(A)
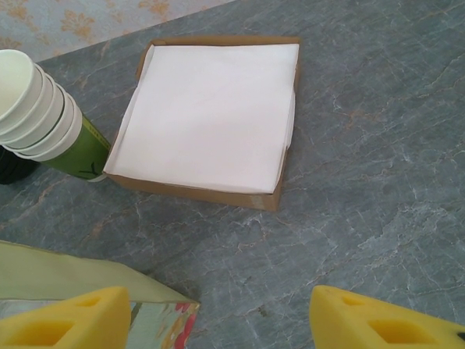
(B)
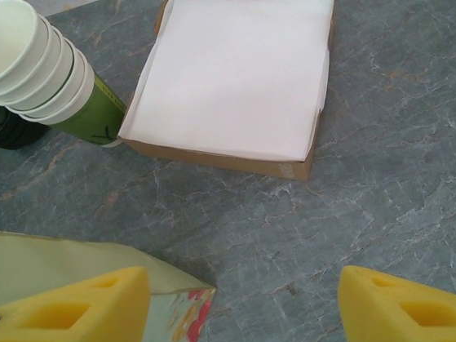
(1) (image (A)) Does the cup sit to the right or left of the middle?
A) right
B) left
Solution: B) left
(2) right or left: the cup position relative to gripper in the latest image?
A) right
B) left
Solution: B) left
